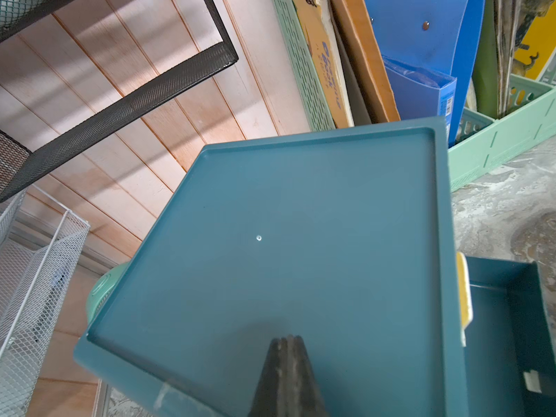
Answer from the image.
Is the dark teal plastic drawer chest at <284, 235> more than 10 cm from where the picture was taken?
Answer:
yep
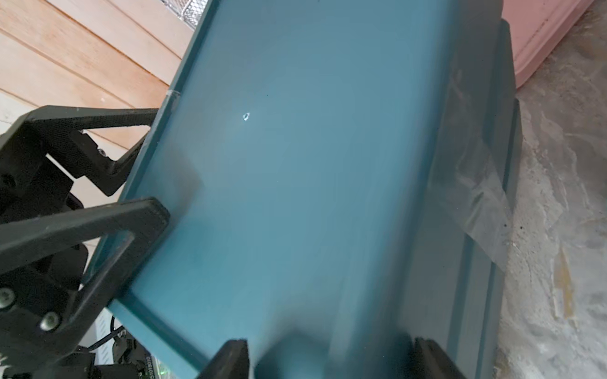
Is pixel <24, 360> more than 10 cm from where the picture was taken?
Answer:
yep
